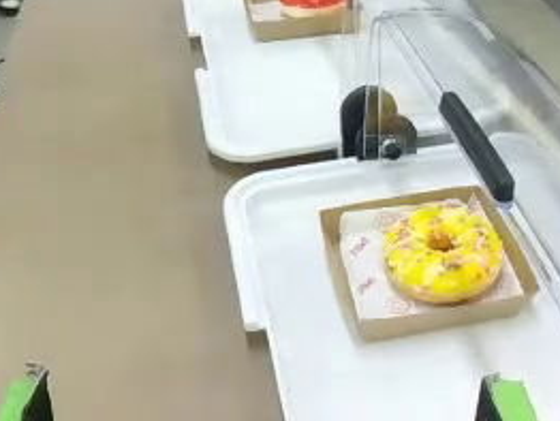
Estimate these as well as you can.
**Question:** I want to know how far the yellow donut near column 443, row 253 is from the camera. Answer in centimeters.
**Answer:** 59.1 cm.

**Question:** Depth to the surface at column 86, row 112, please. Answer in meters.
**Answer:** 0.854 m.

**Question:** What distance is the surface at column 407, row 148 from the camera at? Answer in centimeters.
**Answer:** 68.4 cm.

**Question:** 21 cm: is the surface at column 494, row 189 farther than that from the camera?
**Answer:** Yes.

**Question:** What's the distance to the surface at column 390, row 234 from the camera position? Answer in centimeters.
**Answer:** 62.2 cm.

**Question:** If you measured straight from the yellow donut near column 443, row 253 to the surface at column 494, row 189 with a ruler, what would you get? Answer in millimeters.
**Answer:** 202 mm.

